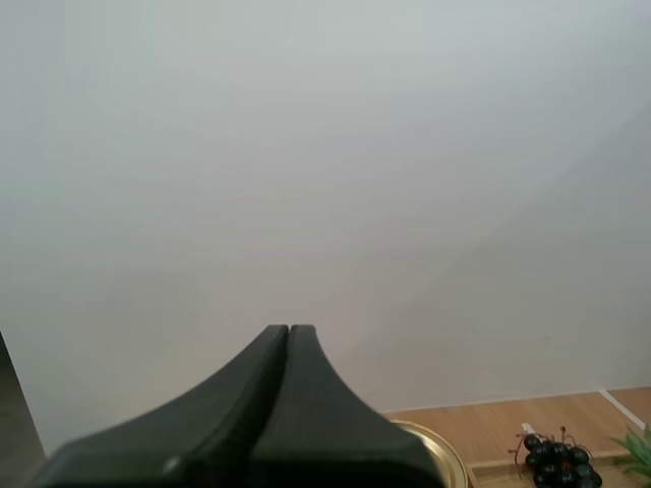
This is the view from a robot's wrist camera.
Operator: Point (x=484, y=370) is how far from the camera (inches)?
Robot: 25.6 inches
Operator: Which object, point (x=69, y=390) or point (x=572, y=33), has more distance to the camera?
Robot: Point (x=69, y=390)
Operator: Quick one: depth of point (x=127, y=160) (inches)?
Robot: 21.0 inches
